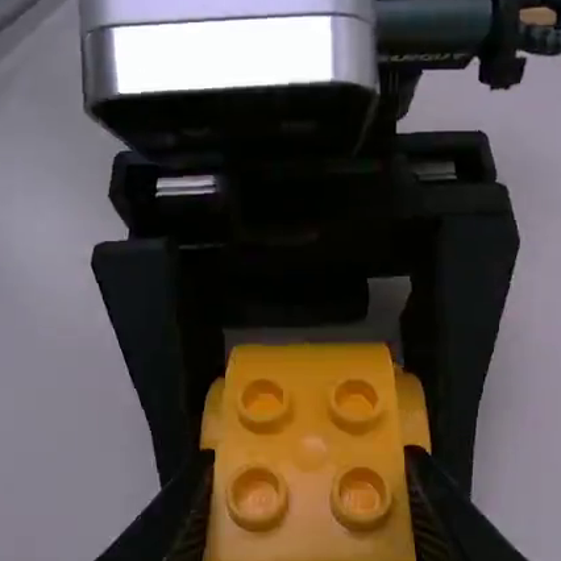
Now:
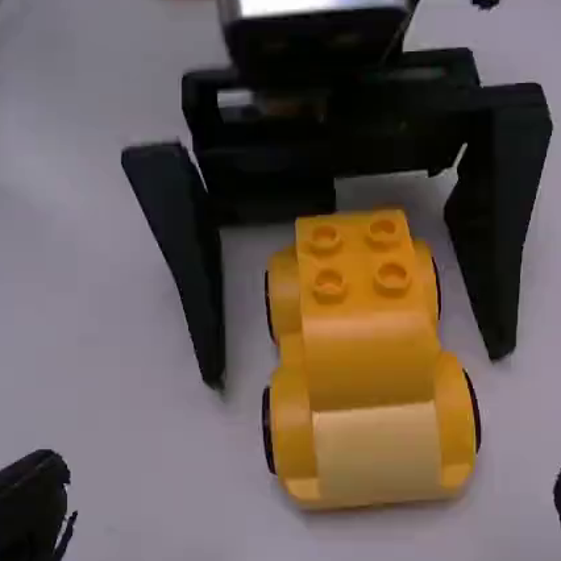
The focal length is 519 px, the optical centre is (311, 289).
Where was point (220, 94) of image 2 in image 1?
[162, 181]
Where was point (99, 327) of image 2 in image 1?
[12, 467]
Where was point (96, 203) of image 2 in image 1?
[45, 297]
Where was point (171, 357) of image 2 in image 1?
[92, 517]
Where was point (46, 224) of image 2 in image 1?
out of view
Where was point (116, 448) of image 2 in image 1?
out of view
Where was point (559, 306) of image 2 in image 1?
out of view
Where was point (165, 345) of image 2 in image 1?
[87, 499]
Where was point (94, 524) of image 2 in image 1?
out of view
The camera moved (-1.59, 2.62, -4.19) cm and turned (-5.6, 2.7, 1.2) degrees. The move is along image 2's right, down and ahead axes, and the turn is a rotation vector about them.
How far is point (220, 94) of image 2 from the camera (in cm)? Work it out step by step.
In image 1: (162, 181)
Lens distortion: small
With the camera's turn undone = (162, 181) rotated by (5.6, -2.7, -1.2) degrees = (128, 128)
Shift in x = 128 - 220 = -92 px
Pixels from centre = 128 - 311 = -183 px
Depth = (focal length * move right - pixels from centre * move ahead) / shift = (519 * (-1.59) - (-183) * (-4.19)) / (-92) = (-825.21 - 766.77) / (-92) = -1591.98 / (-92) = 17.3 cm
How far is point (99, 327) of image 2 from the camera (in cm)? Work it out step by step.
In image 1: (12, 467)
Lens distortion: small
With the camera's turn undone = (12, 467) rotated by (5.6, -2.7, -1.2) degrees = (-9, 423)
Shift in x = -9 - 99 = -108 px
Pixels from centre = -9 - 311 = -320 px
Depth = (focal length * move right - pixels from centre * move ahead) / shift = (519 * (-1.59) - (-320) * (-4.19)) / (-108) = (-825.21 - 1340.8) / (-108) = -2166.01 / (-108) = 20.1 cm
